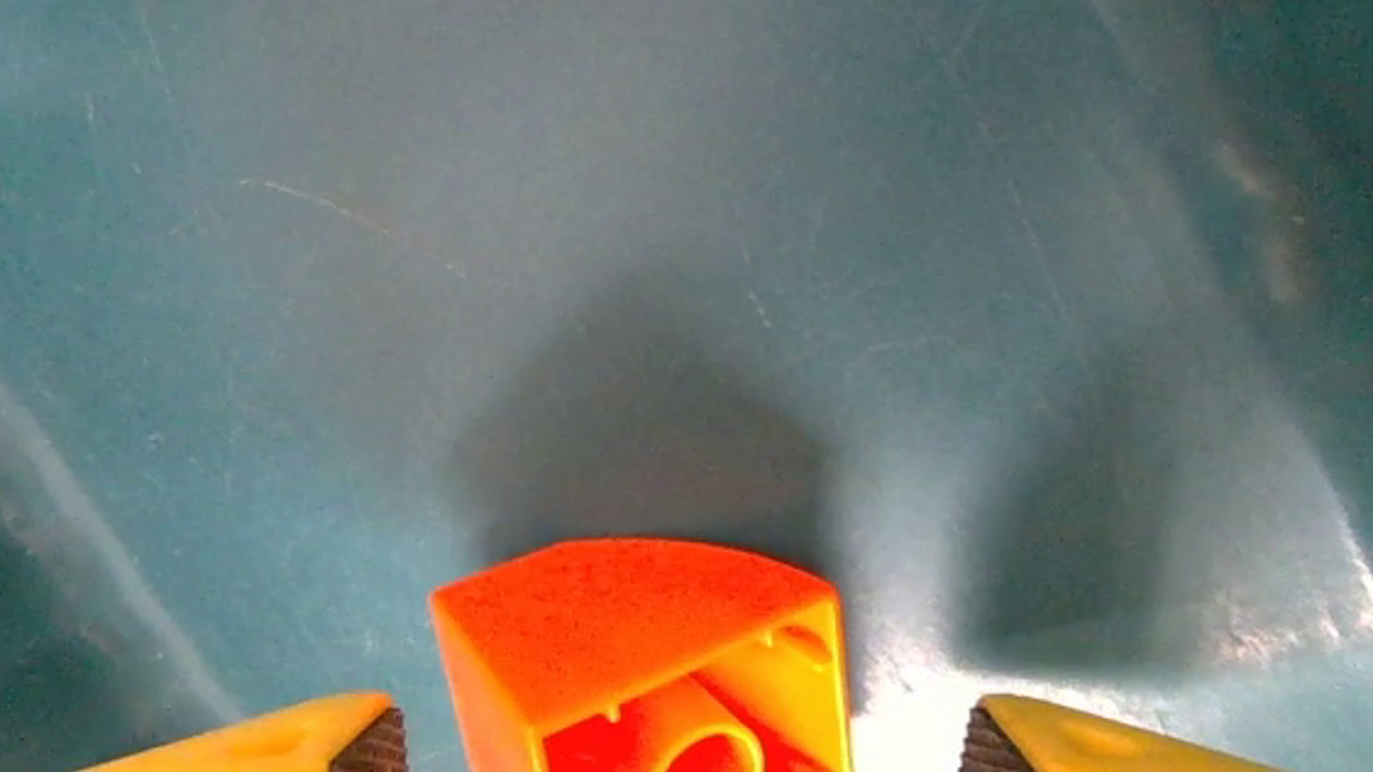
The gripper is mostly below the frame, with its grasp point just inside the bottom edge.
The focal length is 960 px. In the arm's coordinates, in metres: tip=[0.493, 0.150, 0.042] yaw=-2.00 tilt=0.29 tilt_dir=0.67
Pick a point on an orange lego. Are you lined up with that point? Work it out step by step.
Orange lego: pixel (651, 697)
Spot straight below the gripper: (683, 737)
Gap right in the picture ~ -0.002 m
Gap up in the picture ~ 0.007 m
Picture right, in the arm's axes = (cos(yaw), sin(yaw)) = (cos(-2.00), sin(-2.00)) = (-0.416, -0.909)
Picture up, in the arm's axes = (-sin(yaw), cos(yaw)) = (0.909, -0.416)
Move = gap right * picture right + gap up * picture up = -0.002 * (-0.416, -0.909) + 0.007 * (0.909, -0.416) = (0.007, -0.001) m
Goal = tip + move = (0.493, 0.150) + (0.007, -0.001) = (0.500, 0.149) m
Length of the move = sqrt(0.007**2 + (-0.001)**2) = 0.007 m
Lined up (within 0.02 m)? 0.007 < 0.02, so yes
